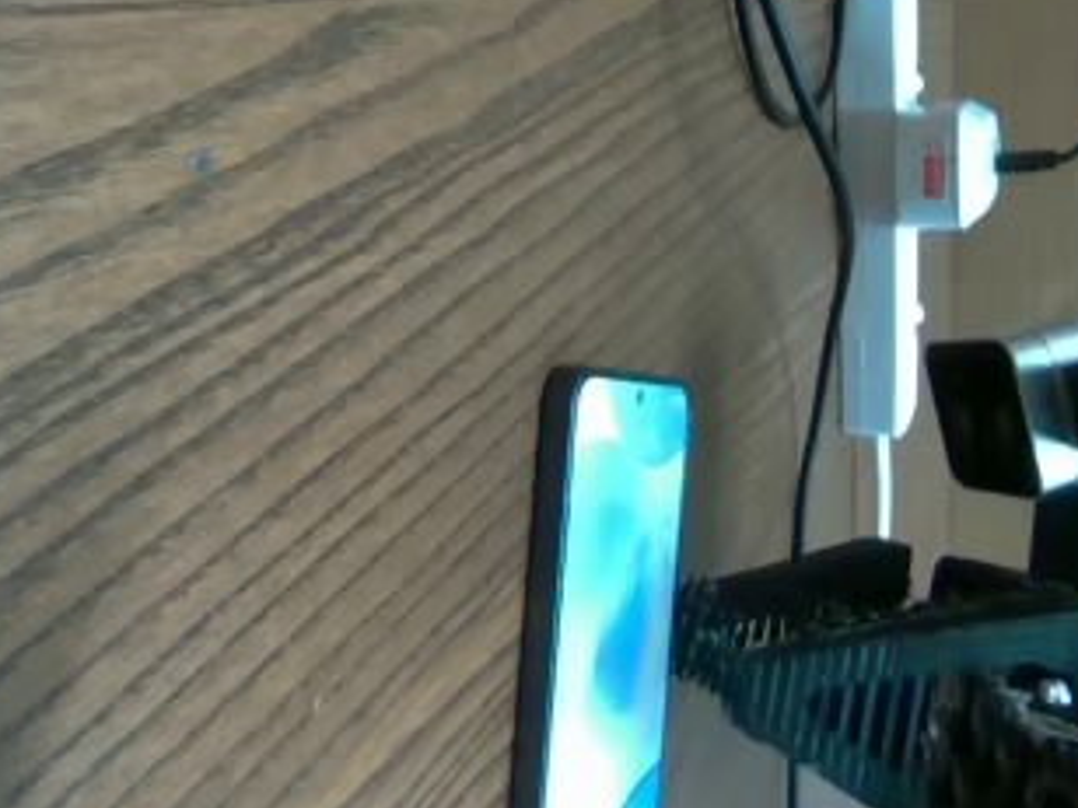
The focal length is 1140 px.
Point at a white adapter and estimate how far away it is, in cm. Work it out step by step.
Position in the image: (918, 152)
Edges: (856, 205), (989, 203)
Size in the image = sqrt((989 - 856)**2 + (205 - 203)**2) = 133 px
Actual size ~ 5.2 cm
Distance = focal length * actual size / size in the image = 1140 * 5.2 / 133 = 44.6 cm
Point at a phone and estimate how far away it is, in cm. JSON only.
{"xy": [617, 414], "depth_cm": 26.2}
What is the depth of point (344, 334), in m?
0.18
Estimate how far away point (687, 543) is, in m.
0.34
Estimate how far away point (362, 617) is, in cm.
19.3
